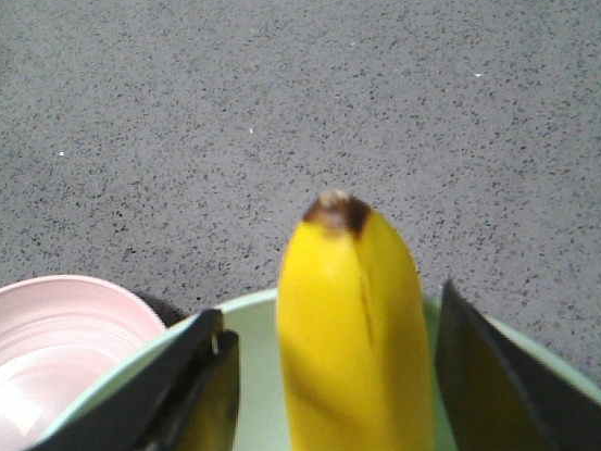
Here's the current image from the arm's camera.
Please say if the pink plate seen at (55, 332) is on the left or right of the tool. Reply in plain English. The pink plate seen at (55, 332)? left.
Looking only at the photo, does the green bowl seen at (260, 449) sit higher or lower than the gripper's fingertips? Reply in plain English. In the photo, the green bowl seen at (260, 449) appears lower than the gripper's fingertips.
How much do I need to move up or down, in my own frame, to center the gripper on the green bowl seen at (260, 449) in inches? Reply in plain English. Estimate: 3 in down.
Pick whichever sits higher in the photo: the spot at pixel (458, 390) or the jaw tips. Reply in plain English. The jaw tips are higher in the photo.
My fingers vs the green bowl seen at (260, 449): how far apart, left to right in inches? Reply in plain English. For the green bowl seen at (260, 449): 1 in left.
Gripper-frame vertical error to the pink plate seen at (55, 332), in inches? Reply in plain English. The up/down move of the end effector in its own frame that lines it up with the pink plate seen at (55, 332) is 4 in down.
